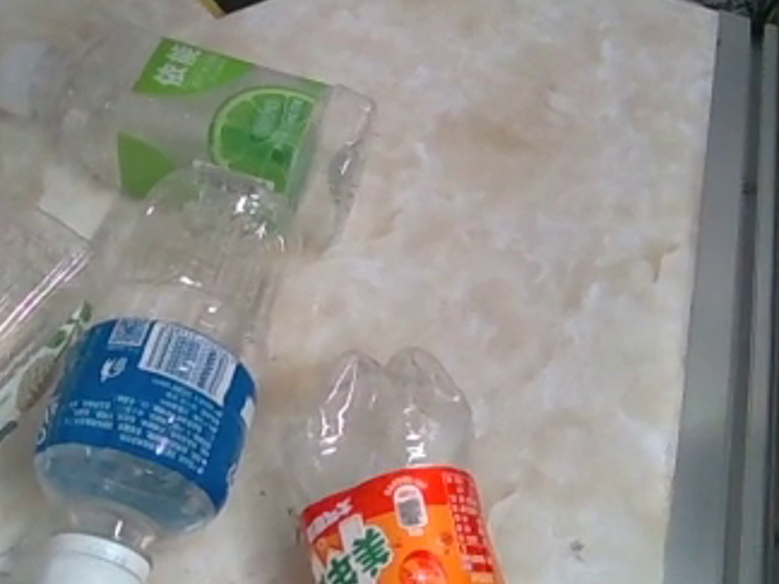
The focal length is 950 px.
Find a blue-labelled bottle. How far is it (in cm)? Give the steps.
Position in the image: (147, 419)
Opposite edges: (66, 375), (247, 432)
Apparent size = √((247 − 66)² + (432 − 375)²) = 190 px
Physical size ≈ 6.0 cm
Depth = focal length × physical size / apparent size = 950 × 6.0 / 190 = 30.0 cm
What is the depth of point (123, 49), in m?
0.396
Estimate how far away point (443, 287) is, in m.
0.404
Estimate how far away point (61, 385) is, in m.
0.301
